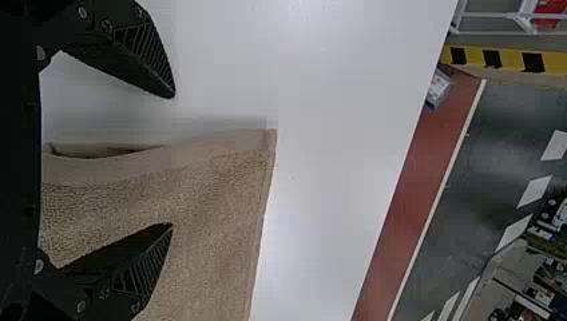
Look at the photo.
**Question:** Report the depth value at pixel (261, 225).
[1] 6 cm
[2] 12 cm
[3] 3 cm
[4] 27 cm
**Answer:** 4

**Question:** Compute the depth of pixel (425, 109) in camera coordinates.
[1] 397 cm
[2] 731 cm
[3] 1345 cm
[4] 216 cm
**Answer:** 4

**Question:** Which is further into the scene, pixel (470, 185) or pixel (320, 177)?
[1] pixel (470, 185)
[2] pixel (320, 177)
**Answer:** 1

